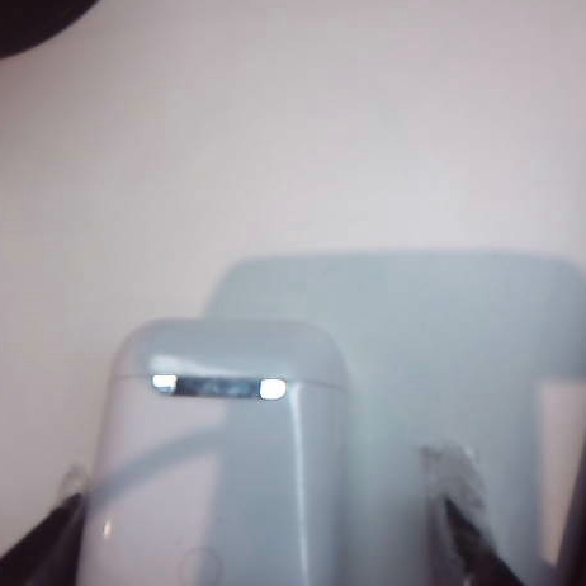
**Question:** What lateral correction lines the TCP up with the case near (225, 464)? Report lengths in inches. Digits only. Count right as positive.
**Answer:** -0.2

